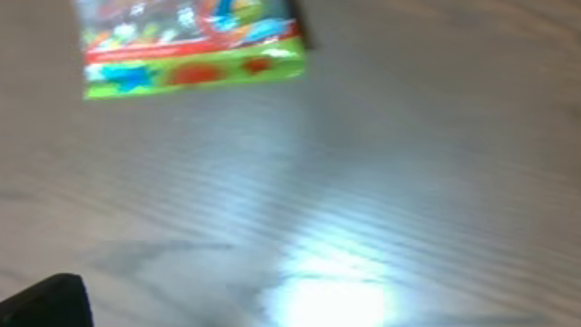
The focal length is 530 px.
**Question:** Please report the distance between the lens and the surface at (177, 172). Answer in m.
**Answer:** 0.368 m.

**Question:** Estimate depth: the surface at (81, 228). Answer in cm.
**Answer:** 39.3 cm.

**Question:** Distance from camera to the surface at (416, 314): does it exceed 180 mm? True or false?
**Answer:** True.

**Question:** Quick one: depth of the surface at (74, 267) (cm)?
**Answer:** 40.4 cm.

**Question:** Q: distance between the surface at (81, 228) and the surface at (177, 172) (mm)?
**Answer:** 86 mm.

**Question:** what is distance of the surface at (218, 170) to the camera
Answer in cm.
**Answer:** 36.3 cm.

